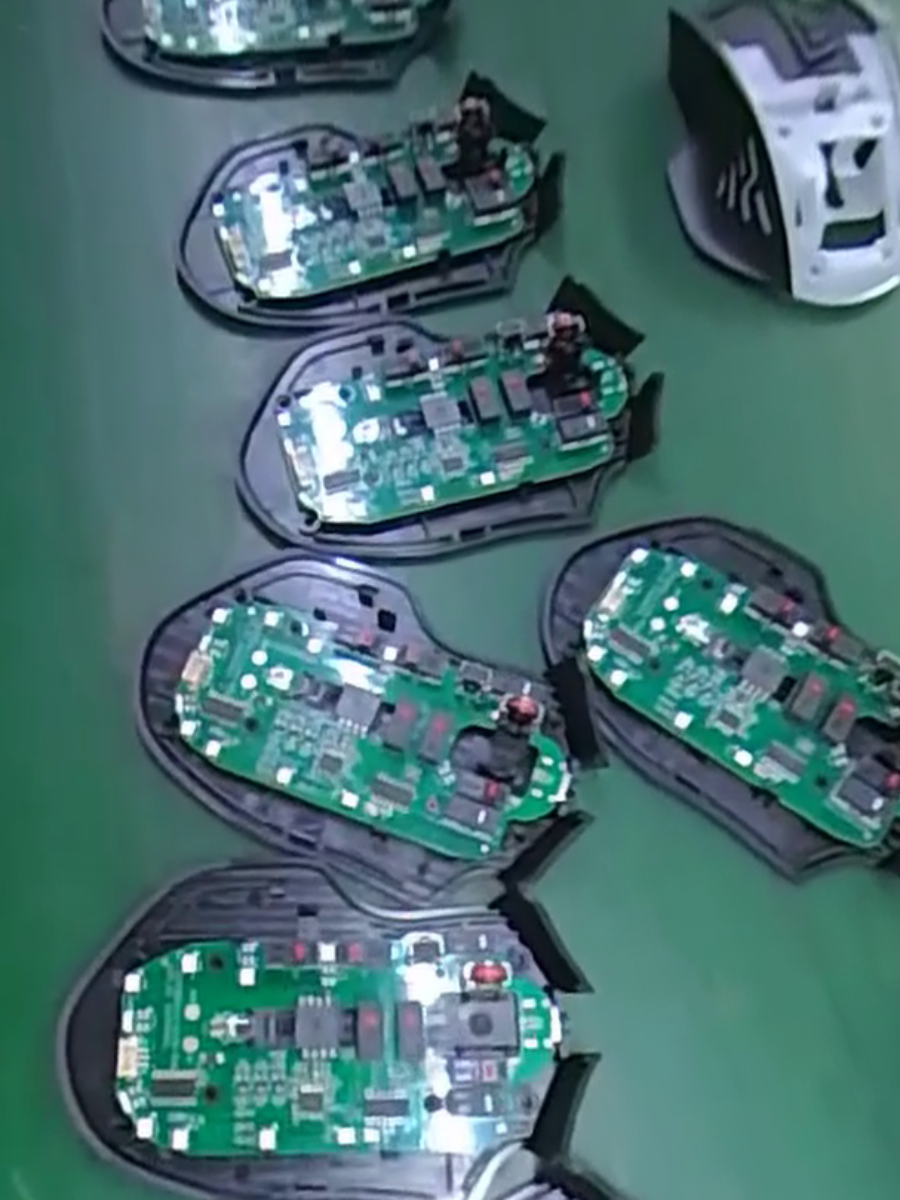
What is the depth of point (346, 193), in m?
0.332
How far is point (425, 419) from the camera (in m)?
0.306
